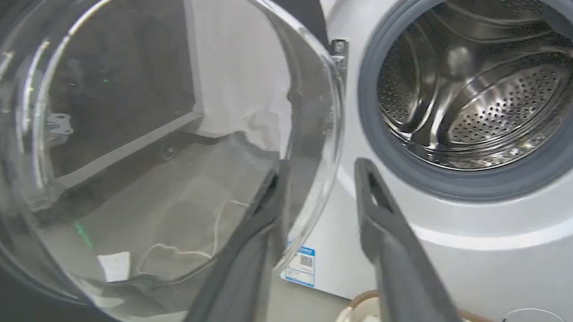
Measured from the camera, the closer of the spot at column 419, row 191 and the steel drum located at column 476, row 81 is the spot at column 419, row 191.
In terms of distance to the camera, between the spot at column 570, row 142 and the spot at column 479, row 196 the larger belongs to the spot at column 479, row 196.
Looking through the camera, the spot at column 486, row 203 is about 46 cm away.
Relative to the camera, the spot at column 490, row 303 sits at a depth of 51 cm.
